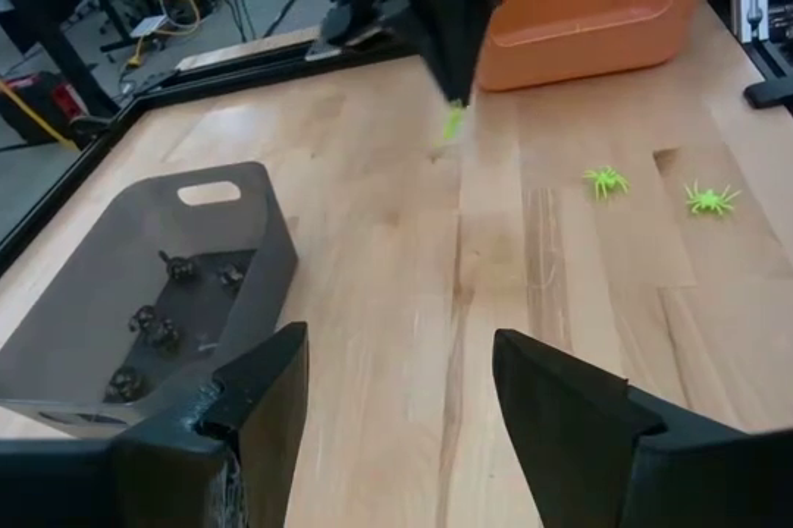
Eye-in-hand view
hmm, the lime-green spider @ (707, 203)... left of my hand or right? right
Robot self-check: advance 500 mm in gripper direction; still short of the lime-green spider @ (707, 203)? No
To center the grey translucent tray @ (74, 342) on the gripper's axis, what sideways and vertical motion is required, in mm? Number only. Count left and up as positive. [205, -104]
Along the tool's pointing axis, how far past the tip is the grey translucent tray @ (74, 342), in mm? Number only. 194
